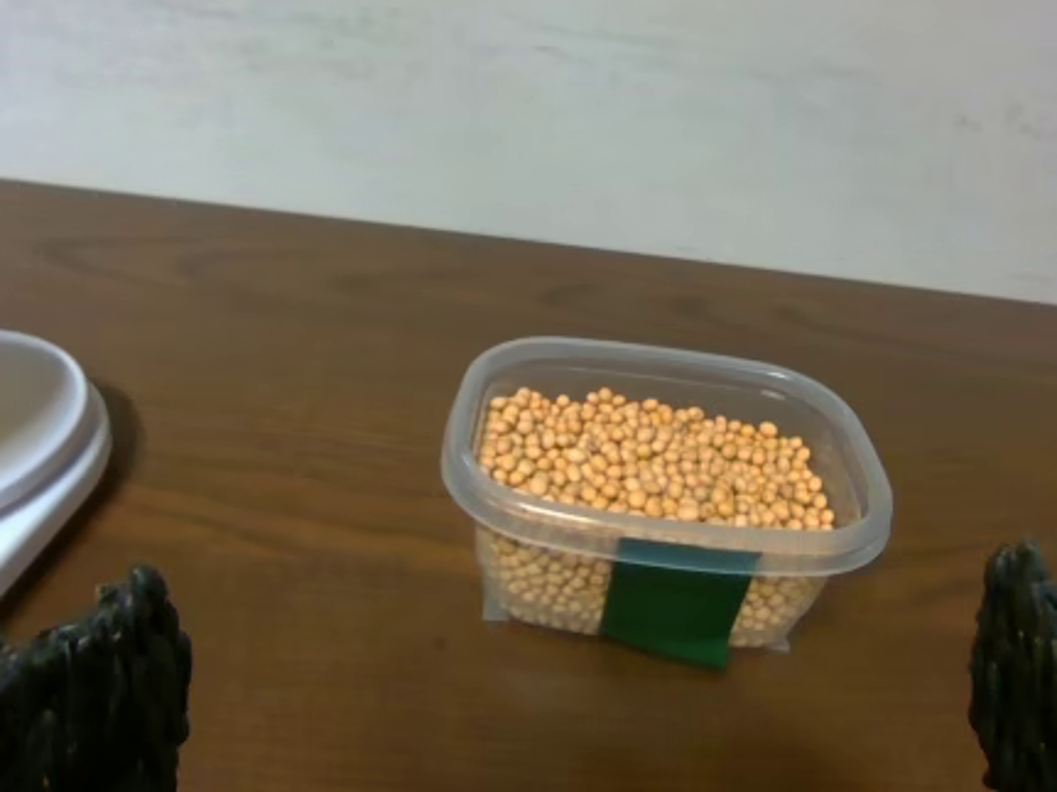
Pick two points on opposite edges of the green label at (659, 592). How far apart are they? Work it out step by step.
Actual size ≈ 4.5 cm
Endpoints: (612, 581), (736, 611)
Size in the image = √((736 - 612)² + (611 - 581)²) = 128 px
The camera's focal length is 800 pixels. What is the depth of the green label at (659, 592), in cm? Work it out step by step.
Distance = focal length · actual size / size in the image = 800 · 4.5 / 128 = 28.1 cm
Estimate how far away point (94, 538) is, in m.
0.316
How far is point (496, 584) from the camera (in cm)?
28.9
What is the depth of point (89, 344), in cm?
43.3
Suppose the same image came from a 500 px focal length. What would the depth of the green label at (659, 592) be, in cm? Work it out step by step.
Distance = focal length · actual size / size in the image = 500 · 4.5 / 128 = 17.6 cm
